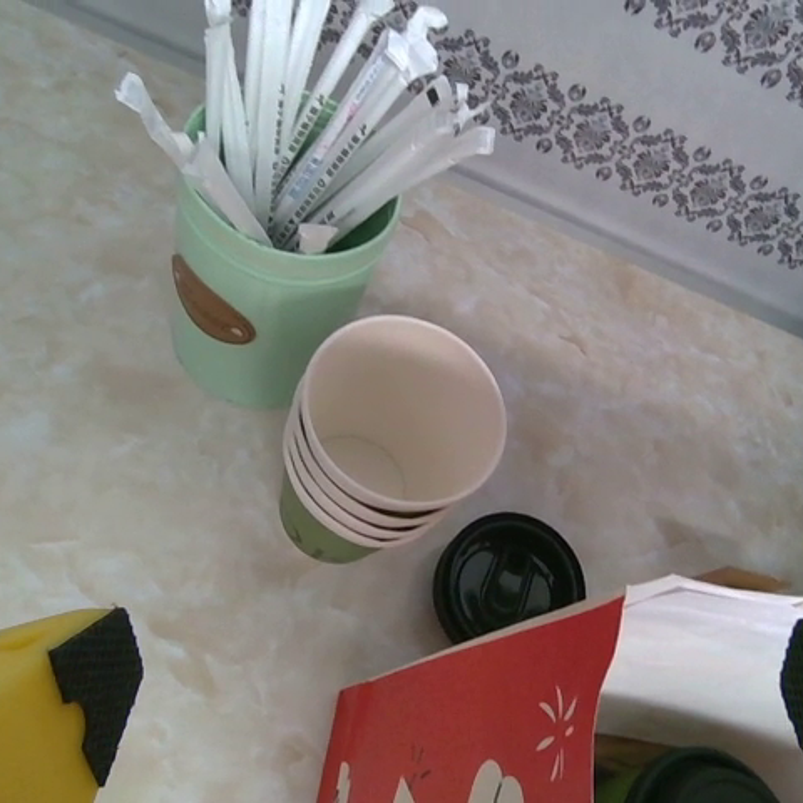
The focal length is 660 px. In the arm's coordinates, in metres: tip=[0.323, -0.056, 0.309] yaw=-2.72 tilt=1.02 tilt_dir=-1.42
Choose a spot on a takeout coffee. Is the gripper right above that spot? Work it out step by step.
Takeout coffee: pixel (693, 778)
Where the gripper would land: (225, 731)
Offset right in the picture ≈ 0.184 m
Offset up in the picture ≈ -0.018 m
Picture right, in the arm's axes = (cos(yaw), sin(yaw)) = (cos(-2.72), sin(-2.72)) = (-0.912, -0.409)
Picture up, in the arm's axes = (-sin(yaw), cos(yaw)) = (0.409, -0.912)
Move = offset right × picture right + offset up × picture up = 0.184 × (-0.912, -0.409) + (-0.018) × (0.409, -0.912) = (-0.175, -0.059) m
New position = tip + move = (0.323, -0.056) + (-0.175, -0.059) = (0.148, -0.115) m
Distance to move = √((-0.175)² + (-0.059)²) = 0.185 m
Lined up (within 0.02 m)? 0.185 ≥ 0.02, so no
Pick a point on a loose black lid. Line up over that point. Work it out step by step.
Loose black lid: pixel (507, 577)
Where the gripper would land: (225, 731)
Offset right in the picture ≈ 0.149 m
Offset up in the picture ≈ 0.090 m
Picture right, in the arm's axes = (cos(yaw), sin(yaw)) = (cos(-2.72), sin(-2.72)) = (-0.912, -0.409)
Picture up, in the arm's axes = (-sin(yaw), cos(yaw)) = (0.409, -0.912)
Move = offset right × picture right + offset up × picture up = 0.149 × (-0.912, -0.409) + 0.090 × (0.409, -0.912) = (-0.099, -0.143) m
New position = tip + move = (0.323, -0.056) + (-0.099, -0.143) = (0.224, -0.199) m
Distance to move = √((-0.099)² + (-0.143)²) = 0.174 m
Lined up before the move (within 0.02 m)? 0.174 ≥ 0.02, so no
